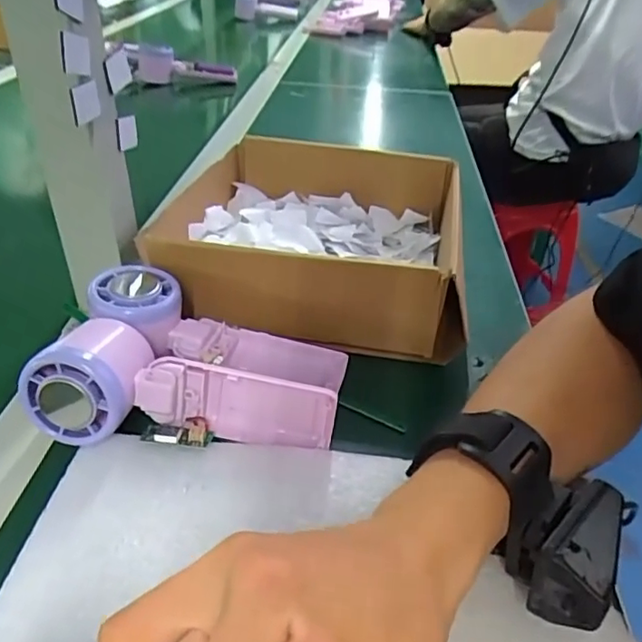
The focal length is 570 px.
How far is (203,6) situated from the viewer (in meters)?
1.908

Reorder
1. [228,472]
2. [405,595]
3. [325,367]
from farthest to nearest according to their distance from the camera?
[325,367]
[228,472]
[405,595]

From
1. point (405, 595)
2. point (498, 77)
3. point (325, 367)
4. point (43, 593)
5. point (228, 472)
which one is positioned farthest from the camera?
point (498, 77)

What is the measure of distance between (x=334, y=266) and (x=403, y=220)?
187 millimetres

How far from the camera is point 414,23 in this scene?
4.723 feet

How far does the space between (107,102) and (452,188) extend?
29.1 cm

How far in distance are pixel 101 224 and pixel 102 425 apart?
0.494 ft

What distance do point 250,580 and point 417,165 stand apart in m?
0.421

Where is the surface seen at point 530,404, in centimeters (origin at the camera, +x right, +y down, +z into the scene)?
(10.5, 4.2, 28.7)

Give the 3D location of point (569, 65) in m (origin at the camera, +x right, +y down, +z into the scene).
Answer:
(0.484, -0.496, 1.116)

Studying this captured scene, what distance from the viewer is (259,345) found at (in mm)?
381

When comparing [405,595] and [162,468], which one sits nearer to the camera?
[405,595]

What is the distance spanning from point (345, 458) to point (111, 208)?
0.747 ft

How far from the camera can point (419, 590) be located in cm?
19.6

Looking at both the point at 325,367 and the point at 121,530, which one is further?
the point at 325,367

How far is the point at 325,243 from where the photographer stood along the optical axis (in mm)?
490

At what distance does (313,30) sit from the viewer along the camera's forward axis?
133.6cm

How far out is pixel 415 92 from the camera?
0.929 metres

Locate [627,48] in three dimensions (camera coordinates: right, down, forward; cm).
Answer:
(58.4, -51.9, 109.3)

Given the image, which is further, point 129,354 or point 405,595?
point 129,354

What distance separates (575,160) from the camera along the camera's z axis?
120.5 cm

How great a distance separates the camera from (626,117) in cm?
119.3

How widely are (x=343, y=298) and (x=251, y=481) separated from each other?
0.133 meters
